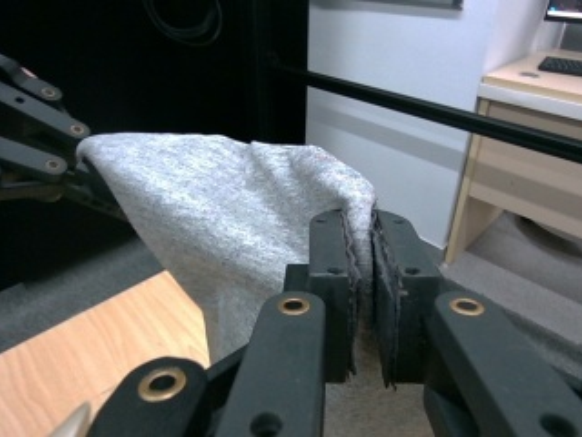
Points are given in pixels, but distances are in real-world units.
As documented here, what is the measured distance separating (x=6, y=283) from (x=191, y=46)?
102.4cm

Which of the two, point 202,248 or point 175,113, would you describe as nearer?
point 202,248

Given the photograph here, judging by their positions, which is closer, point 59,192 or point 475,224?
point 59,192

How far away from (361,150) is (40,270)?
127.6cm

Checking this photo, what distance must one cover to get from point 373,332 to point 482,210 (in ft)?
5.445

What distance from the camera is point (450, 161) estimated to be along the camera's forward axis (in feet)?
4.369

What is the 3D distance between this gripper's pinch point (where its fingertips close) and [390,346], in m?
0.038

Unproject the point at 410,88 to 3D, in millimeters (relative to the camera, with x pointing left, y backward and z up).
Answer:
(-407, -1313, 443)

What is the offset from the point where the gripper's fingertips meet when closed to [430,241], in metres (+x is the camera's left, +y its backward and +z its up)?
(-0.539, -1.427, -0.084)

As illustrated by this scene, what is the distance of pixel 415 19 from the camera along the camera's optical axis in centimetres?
120.4

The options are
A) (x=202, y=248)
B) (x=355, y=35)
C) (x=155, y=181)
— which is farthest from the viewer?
(x=355, y=35)

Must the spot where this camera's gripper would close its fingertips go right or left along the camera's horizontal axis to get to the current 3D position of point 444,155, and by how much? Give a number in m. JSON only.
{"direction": "right", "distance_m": 0.519}

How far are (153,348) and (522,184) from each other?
117.5 centimetres

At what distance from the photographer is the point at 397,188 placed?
5.097ft

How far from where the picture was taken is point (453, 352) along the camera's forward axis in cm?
6.0

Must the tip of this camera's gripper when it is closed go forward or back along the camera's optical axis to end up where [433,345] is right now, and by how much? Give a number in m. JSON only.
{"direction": "back", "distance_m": 0.043}

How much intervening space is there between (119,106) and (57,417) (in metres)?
1.083

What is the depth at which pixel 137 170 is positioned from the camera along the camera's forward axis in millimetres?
159

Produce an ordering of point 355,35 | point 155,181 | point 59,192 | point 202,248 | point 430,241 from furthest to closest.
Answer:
point 430,241
point 355,35
point 59,192
point 155,181
point 202,248

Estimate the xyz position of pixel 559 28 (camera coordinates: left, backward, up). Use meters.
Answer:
(-1.026, -1.420, 0.728)

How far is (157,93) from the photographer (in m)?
1.379

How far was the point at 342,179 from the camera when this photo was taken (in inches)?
4.86

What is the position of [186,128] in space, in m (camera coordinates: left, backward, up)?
(0.383, -1.498, 0.334)

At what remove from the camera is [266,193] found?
13.6 centimetres

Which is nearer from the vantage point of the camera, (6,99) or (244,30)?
(6,99)

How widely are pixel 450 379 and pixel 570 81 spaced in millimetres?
1347

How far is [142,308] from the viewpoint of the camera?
593 mm
